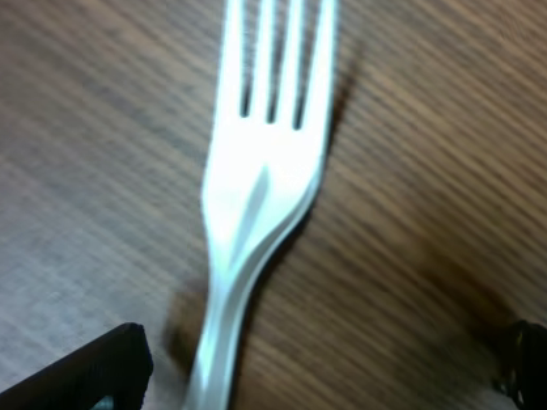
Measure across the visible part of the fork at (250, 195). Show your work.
Physical size ≈ 2.6 cm
Endpoints: (203, 190), (310, 203)
Size in pixels = sqrt((310 - 203)^2 + (203 - 190)^2) = 108 px
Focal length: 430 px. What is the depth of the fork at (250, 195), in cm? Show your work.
Depth = focal length * physical size / size in pixels = 430 * 2.6 / 108 = 10.4 cm
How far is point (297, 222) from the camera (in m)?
0.102
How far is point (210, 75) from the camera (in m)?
0.105
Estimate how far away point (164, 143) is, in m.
0.106
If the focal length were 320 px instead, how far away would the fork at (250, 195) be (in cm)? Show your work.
Depth = focal length * physical size / size in pixels = 320 * 2.6 / 108 = 7.7 cm
